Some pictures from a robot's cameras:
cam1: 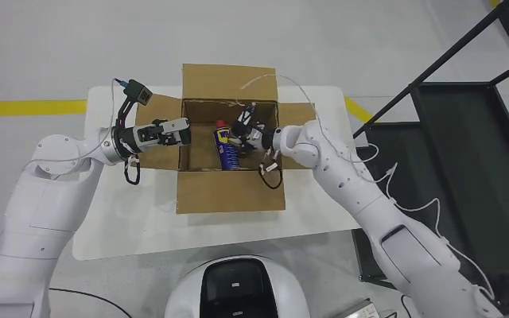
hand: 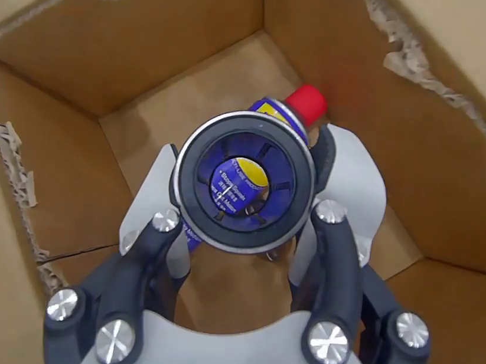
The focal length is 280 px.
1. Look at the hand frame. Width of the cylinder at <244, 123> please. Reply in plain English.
The cylinder at <244, 123> is roughly 4.7 cm across.
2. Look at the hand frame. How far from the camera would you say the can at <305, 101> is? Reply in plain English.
The can at <305, 101> sits 26.5 cm from the camera.
